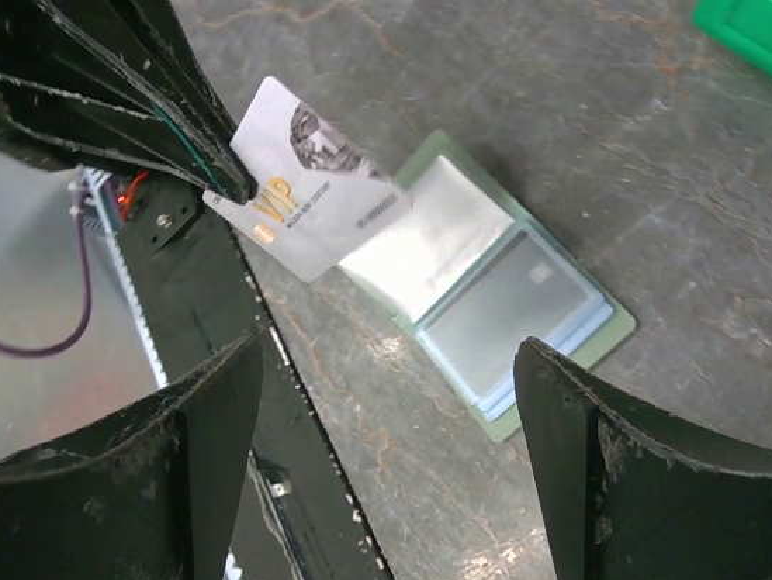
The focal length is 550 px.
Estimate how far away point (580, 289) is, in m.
0.296
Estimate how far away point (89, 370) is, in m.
0.504
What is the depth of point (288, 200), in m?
0.187
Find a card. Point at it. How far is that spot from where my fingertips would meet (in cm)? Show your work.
Where the fingertips would meet: at (386, 348), depth ≈ 14.9 cm
Card: at (326, 200), depth ≈ 17.8 cm
Ahead = object depth − fingertip depth = 17.8 − 14.9 = 2.9 cm
Right of the fingertips ≈ -2.0 cm
Down from the fingertips ≈ -4.4 cm
Straight-line distance = √(ahead² + right² + down²) = √(2.9² + (-2.0)² + (-4.4)²) = 5.6 cm
